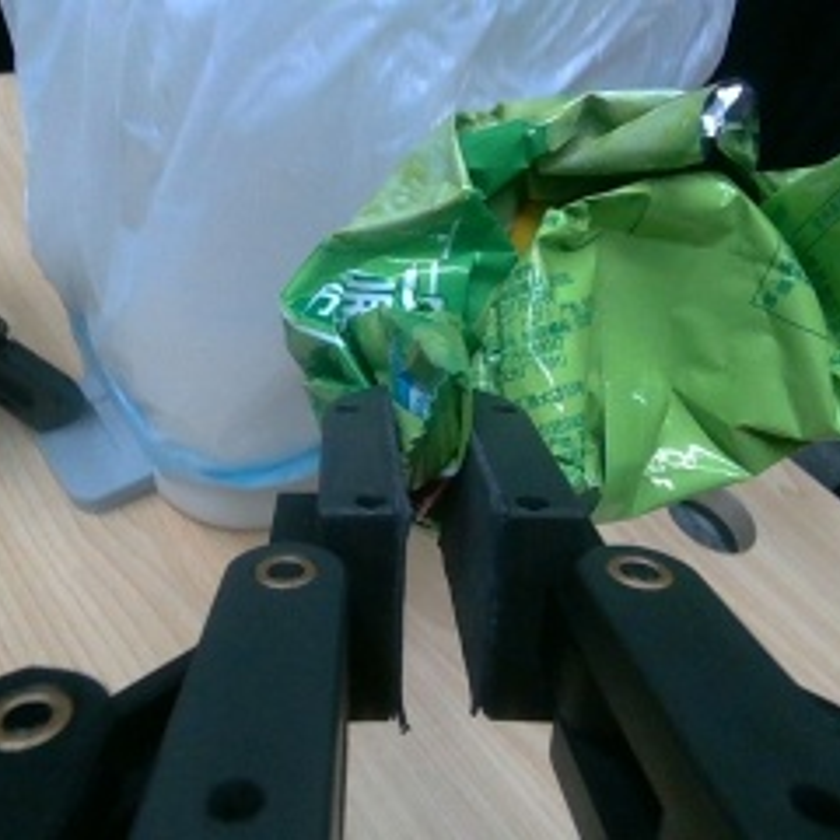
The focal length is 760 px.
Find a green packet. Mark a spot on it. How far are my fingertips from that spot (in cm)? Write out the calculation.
Where the fingertips would meet: pixel (401, 463), depth ~ 11.2 cm
Green packet: pixel (701, 302), depth ~ 12.4 cm
Ahead = object depth - fingertip depth = 12.4 - 11.2 = 1.2 cm
Right of the fingertips ~ 5.0 cm
Down from the fingertips ~ -2.6 cm
Straight-line distance = sqrt(ahead**2 + right**2 + down**2) = sqrt(1.2**2 + 5.0**2 + (-2.6)**2) = 5.8 cm
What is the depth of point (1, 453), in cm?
34.0
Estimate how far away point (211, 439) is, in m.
0.271
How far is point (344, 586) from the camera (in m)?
0.070
